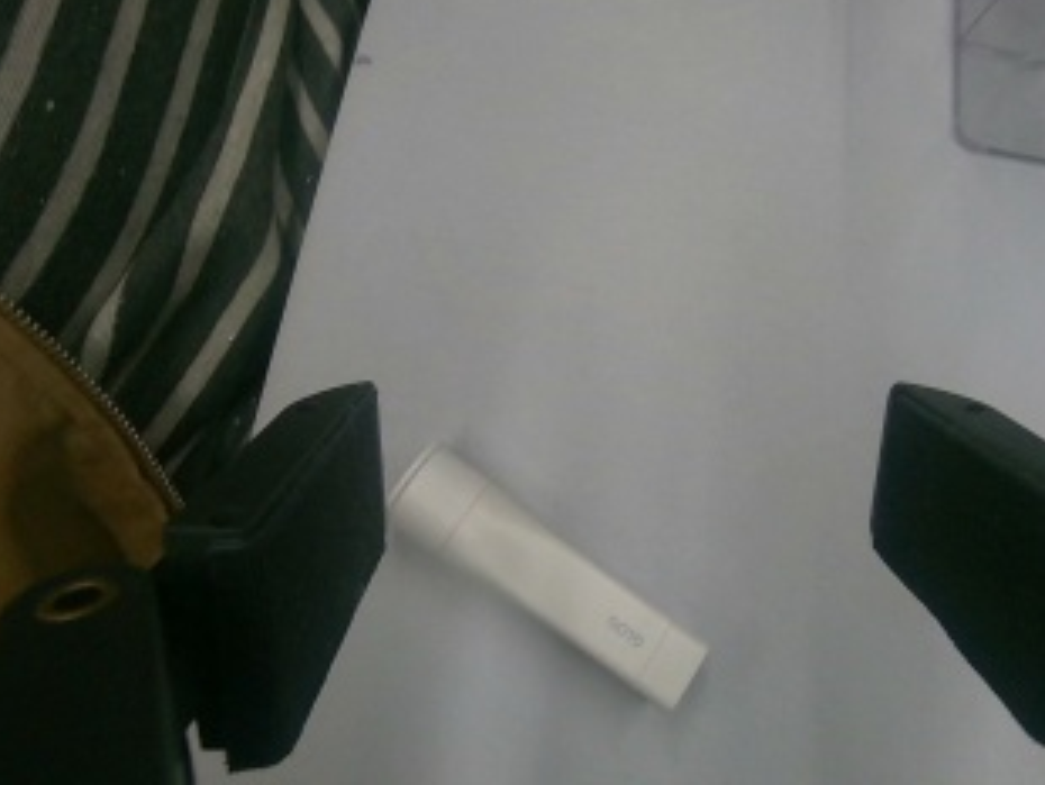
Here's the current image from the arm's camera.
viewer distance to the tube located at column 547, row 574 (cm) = 18.2
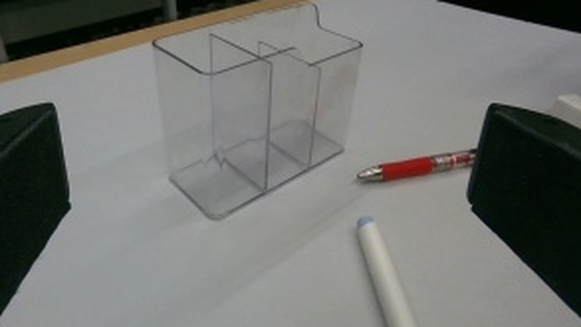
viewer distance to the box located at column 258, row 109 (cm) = 25.1
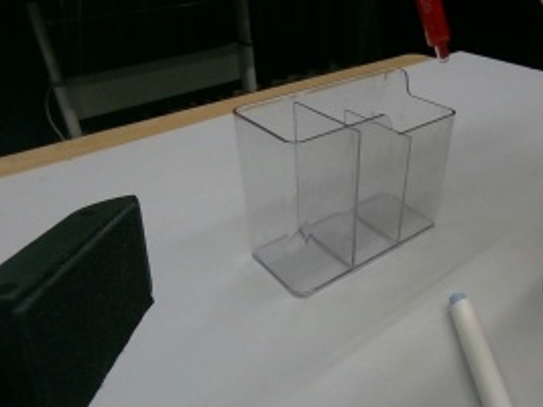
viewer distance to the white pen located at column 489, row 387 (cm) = 20.5
